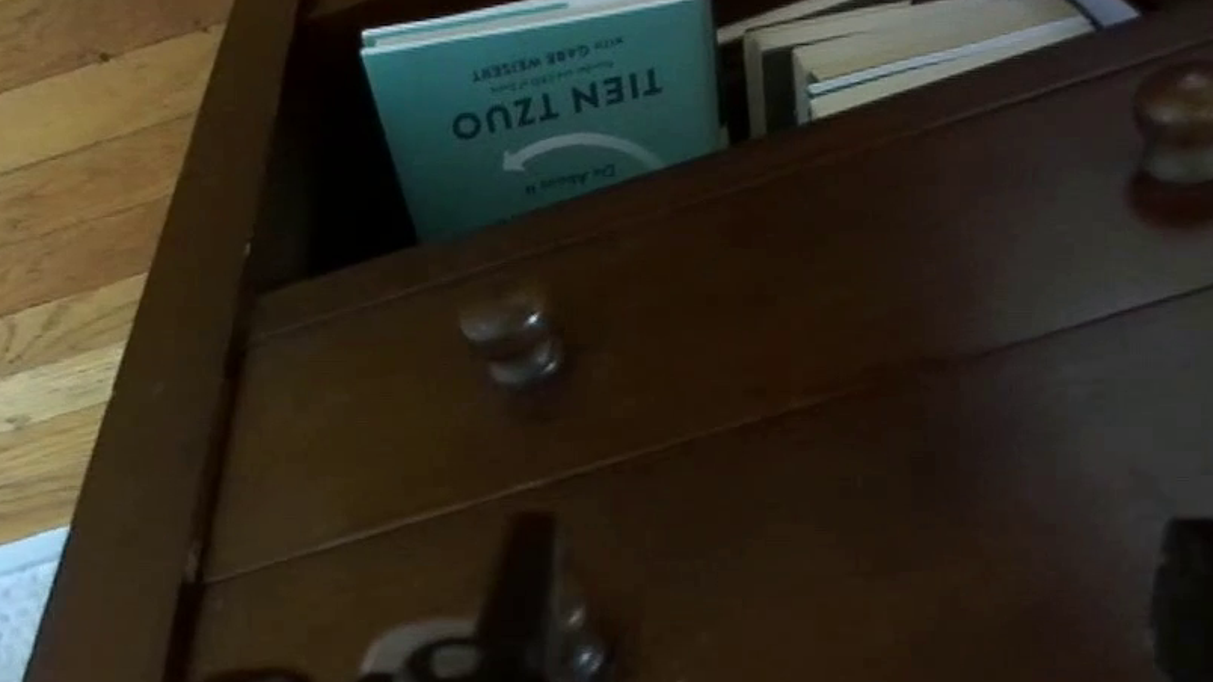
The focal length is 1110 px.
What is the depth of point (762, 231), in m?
0.330
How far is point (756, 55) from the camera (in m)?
0.553
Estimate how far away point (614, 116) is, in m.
0.538
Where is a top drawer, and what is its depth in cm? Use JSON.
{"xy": [863, 291], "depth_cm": 29.9}
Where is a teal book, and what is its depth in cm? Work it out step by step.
Pixel: (563, 98)
Opposite edges: (385, 140), (715, 67)
Size in the image = sqrt((715 - 385)^2 + (140 - 67)^2) = 338 px
Actual size: about 16.2 cm
Distance from the camera = focal length * actual size / size in the image = 1110 * 16.2 / 338 = 53.2 cm
